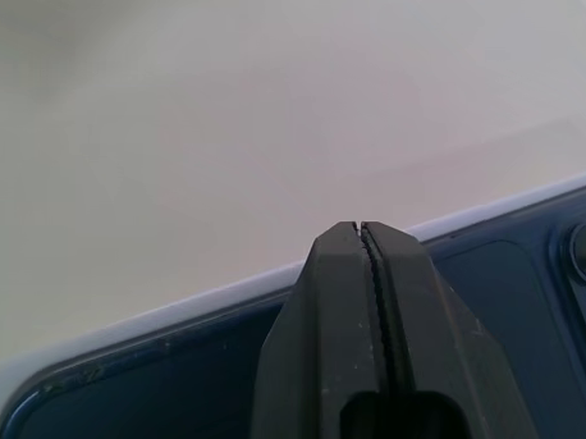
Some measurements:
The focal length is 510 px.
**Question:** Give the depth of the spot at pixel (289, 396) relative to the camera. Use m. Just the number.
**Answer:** 0.060

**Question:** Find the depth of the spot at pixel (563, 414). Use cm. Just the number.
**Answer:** 11.0

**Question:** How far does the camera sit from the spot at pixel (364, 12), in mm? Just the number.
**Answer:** 174

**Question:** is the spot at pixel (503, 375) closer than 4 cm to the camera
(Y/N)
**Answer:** N

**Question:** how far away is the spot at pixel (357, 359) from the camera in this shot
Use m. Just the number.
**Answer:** 0.060

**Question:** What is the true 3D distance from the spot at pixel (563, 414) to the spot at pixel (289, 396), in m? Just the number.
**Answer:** 0.081

